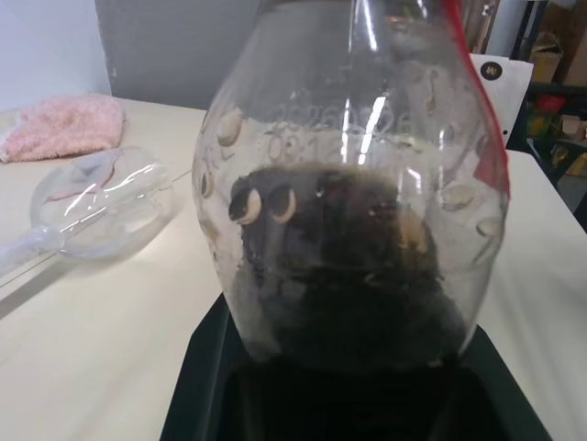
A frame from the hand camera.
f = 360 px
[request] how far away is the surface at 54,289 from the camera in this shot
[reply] roughly 0.240 m
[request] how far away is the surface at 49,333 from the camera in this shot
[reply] roughly 0.211 m
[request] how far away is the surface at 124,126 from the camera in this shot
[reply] roughly 0.540 m
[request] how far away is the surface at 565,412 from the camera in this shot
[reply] roughly 0.178 m
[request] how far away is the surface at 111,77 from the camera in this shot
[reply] roughly 0.743 m
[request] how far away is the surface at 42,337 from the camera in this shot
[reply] roughly 0.208 m
